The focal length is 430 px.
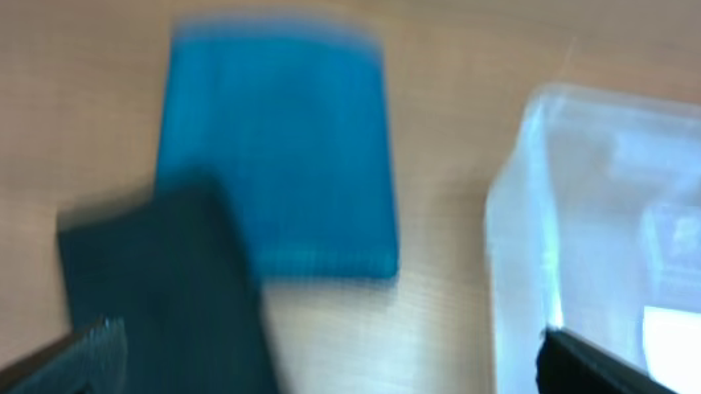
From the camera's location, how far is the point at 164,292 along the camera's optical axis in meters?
0.313

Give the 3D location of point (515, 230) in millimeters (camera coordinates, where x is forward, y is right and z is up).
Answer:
(372, 139, -29)

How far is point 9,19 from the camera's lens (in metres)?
0.506

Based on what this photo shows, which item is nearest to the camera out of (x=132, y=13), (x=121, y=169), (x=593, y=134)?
(x=593, y=134)

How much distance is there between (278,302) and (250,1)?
1.338 ft

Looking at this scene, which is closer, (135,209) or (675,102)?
(135,209)

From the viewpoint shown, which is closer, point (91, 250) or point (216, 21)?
point (91, 250)

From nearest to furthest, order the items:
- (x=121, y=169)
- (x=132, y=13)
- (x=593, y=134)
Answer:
1. (x=593, y=134)
2. (x=121, y=169)
3. (x=132, y=13)

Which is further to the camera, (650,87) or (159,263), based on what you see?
(650,87)

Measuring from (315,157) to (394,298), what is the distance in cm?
15.0

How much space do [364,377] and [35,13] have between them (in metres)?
0.582

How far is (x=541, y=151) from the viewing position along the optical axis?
33.4cm

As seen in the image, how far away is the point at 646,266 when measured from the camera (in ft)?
1.472

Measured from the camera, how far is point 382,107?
454 millimetres

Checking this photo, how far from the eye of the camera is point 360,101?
17.20 inches

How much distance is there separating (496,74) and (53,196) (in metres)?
0.527

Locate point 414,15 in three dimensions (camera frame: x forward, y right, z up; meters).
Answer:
(0.593, 0.088, 0.251)

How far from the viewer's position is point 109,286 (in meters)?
0.312

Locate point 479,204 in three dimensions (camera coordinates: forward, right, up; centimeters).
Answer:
(46.2, 13.6, -0.8)

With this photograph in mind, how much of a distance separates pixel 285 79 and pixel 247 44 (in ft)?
0.201

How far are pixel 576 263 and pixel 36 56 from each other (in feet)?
2.114

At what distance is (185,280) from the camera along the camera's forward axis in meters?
0.316

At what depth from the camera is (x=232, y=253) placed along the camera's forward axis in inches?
12.93
